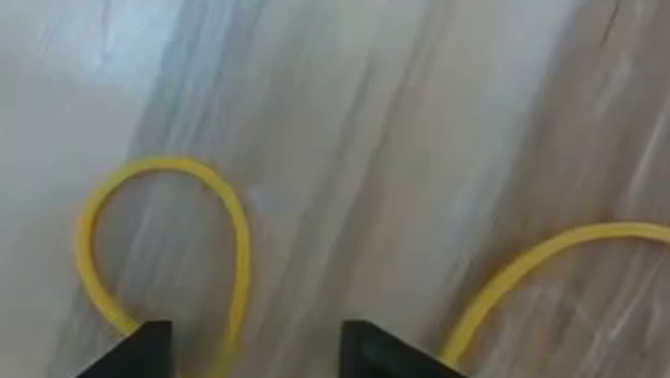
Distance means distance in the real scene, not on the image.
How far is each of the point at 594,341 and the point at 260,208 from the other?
49 millimetres

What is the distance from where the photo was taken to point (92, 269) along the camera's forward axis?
0.10m

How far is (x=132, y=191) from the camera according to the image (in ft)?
0.31

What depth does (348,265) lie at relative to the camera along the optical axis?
99mm

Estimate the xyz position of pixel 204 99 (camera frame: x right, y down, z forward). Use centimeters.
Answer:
(-1.8, -1.2, 9.4)

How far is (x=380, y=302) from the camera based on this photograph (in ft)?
0.33

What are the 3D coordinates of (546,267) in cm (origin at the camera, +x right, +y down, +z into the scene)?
(2.8, 1.1, 10.1)

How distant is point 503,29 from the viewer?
0.315 ft

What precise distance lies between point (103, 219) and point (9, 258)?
0.01 meters

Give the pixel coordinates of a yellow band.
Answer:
[164, 167]

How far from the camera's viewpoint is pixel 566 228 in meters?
0.10

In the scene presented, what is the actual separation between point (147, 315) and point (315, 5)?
0.05 m

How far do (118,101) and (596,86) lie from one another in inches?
2.43

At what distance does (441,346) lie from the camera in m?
0.10

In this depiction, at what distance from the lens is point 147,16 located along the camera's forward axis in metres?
0.09
